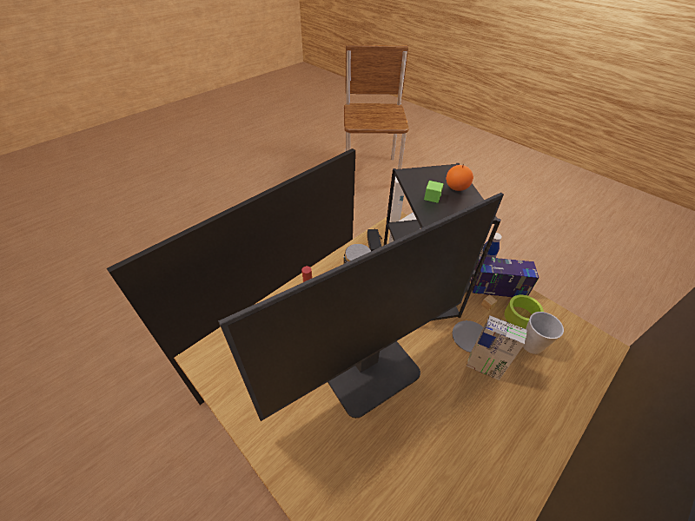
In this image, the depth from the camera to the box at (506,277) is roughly 106.4 centimetres.
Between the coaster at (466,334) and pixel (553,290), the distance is 137.2 centimetres.
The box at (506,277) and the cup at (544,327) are 16.8 centimetres apart.
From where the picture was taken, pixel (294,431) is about 84.1 centimetres away.
